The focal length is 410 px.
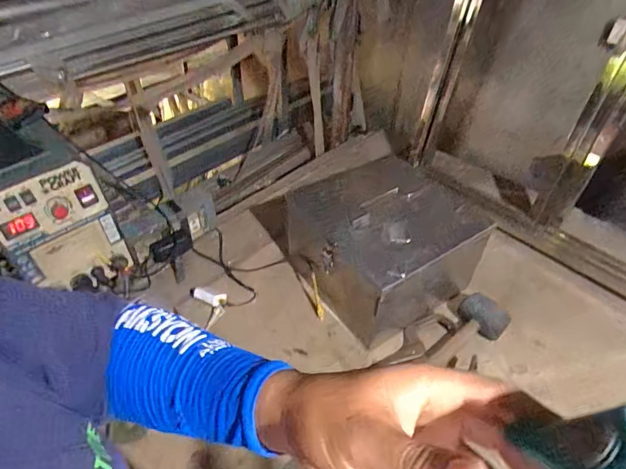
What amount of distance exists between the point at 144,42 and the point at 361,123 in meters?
1.079

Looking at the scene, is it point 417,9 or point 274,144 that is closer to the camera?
point 274,144

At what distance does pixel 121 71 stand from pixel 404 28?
1.180m

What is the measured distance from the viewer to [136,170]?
139.8 cm

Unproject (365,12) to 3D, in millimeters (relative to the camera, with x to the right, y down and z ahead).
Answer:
(200, -851, 1583)

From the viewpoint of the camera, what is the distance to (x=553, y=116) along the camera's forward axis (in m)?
1.853

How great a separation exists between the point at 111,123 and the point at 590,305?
2148 millimetres

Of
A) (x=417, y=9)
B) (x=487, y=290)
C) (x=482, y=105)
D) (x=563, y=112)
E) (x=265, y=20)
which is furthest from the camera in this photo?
(x=417, y=9)

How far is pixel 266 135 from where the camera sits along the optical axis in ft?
5.738

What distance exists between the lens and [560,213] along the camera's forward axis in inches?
41.37

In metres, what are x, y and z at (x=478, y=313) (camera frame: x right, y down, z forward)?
(0.344, 0.164, 0.859)

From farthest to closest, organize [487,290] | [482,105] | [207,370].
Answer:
1. [482,105]
2. [487,290]
3. [207,370]

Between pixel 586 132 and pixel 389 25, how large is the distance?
949mm

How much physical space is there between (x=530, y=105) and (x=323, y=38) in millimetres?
1021

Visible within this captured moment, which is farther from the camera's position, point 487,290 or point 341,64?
point 341,64

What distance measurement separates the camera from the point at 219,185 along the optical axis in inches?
60.84

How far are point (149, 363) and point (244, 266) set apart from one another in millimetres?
625

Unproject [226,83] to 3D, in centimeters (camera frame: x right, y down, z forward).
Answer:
(-42.7, -74.4, 203.7)

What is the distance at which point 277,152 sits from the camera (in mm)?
1646

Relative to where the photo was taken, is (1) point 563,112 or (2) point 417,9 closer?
(1) point 563,112

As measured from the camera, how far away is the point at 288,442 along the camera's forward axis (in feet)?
0.866

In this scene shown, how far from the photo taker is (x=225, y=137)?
5.370 feet

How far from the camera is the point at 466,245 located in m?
0.804
